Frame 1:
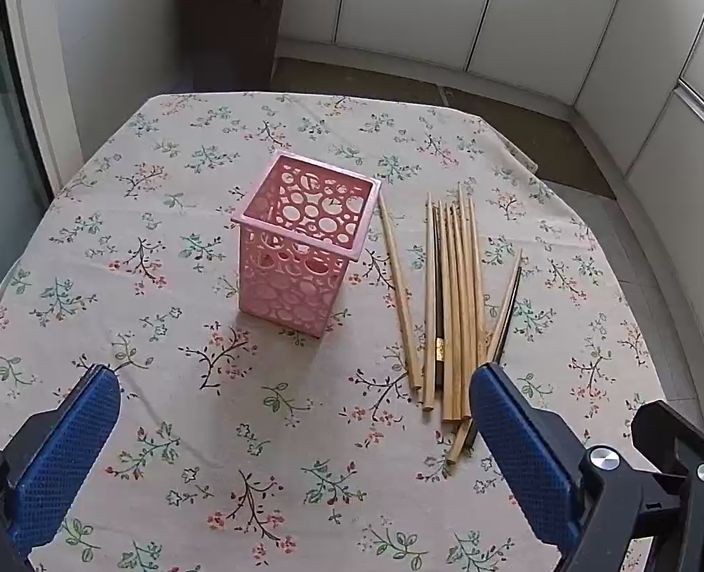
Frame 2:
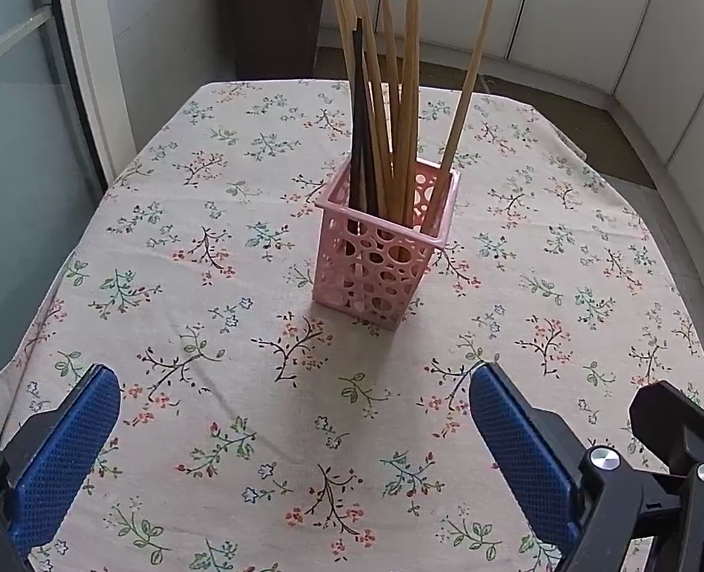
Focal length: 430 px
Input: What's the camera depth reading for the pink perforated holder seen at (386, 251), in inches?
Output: 10.1in.
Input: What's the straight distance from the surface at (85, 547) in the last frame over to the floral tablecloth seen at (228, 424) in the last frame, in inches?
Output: 5.0in.
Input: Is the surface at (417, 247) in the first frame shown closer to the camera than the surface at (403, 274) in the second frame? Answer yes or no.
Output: No.
